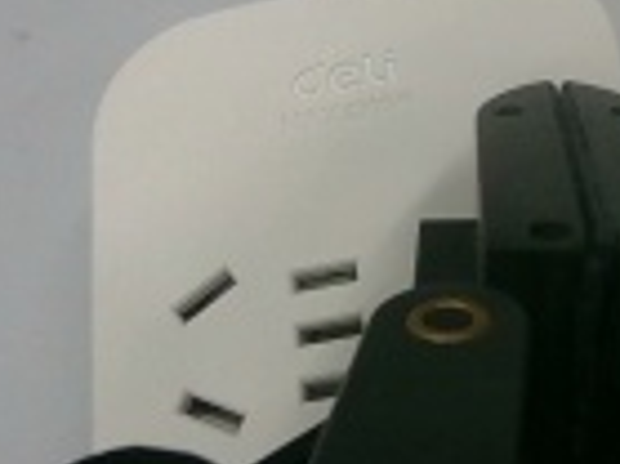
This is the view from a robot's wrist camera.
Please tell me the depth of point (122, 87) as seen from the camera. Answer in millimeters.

136

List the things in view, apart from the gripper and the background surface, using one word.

Socket

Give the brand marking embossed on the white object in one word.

deli

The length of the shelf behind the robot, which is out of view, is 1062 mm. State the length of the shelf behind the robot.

1062 mm

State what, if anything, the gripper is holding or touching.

The gripper is in front of a white power strip, but it isn't clear whether it is touching or holding it.

